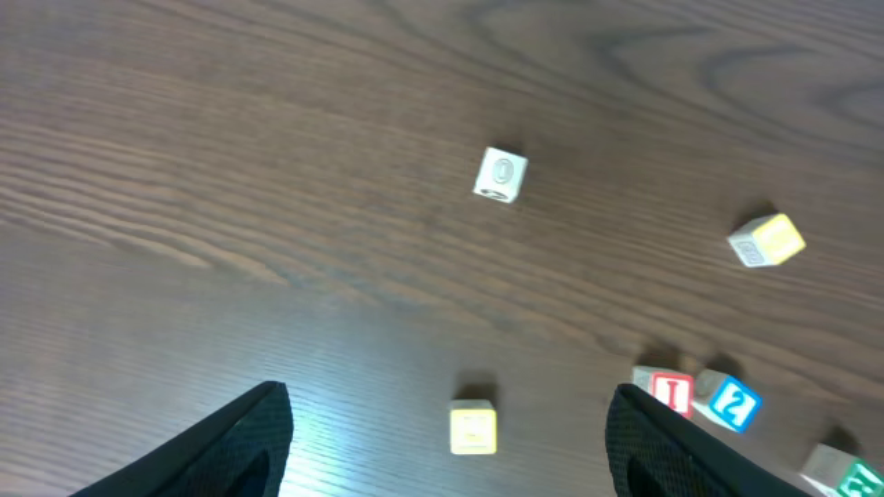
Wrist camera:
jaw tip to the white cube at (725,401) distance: 0.306 m
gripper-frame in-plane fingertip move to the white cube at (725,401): right 0.199 m; down 0.163 m
